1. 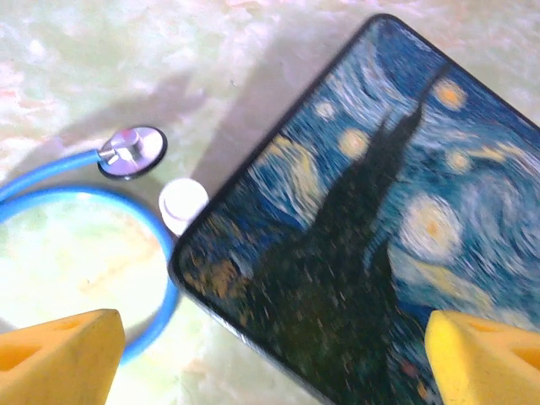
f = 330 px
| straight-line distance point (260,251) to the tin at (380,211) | 58 mm |
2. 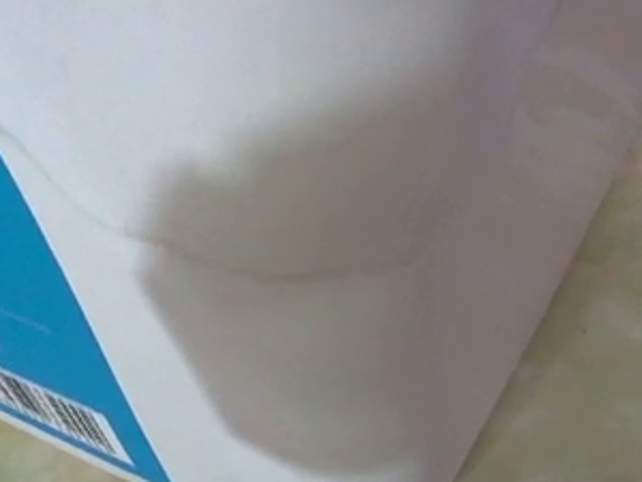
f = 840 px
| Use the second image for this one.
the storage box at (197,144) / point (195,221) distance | 14 mm |
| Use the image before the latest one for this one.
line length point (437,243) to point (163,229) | 157 mm |
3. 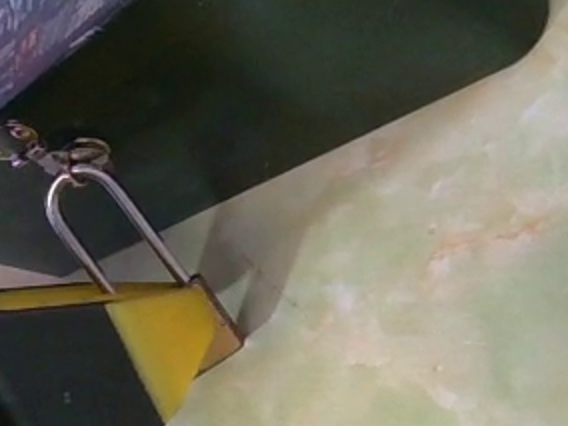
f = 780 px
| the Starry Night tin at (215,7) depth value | 165 mm |
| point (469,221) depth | 192 mm |
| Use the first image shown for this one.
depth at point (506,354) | 65 mm |
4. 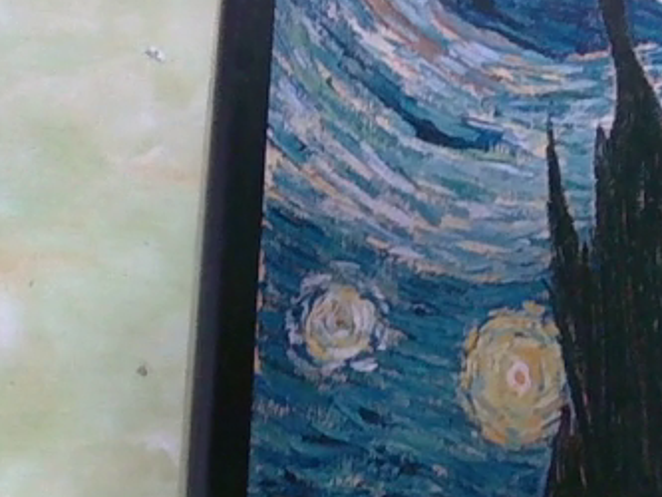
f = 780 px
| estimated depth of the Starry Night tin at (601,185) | 94 mm |
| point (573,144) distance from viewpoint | 94 mm |
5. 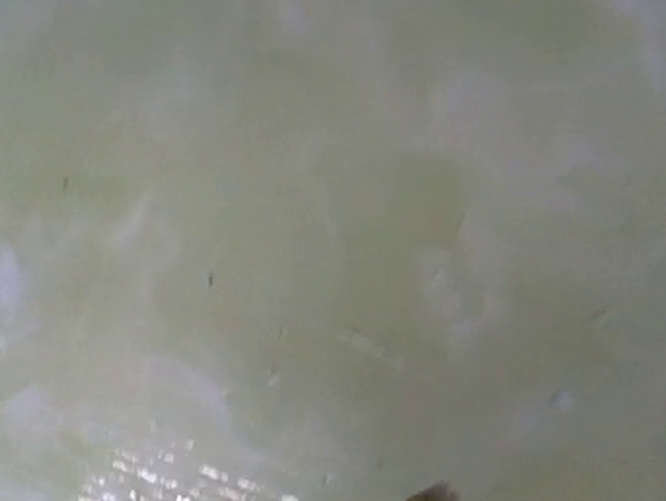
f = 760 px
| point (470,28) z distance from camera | 117 mm |
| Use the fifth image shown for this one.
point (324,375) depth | 119 mm |
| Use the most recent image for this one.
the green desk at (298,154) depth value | 123 mm |
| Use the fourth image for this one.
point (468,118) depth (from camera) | 92 mm |
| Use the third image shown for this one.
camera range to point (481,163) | 193 mm |
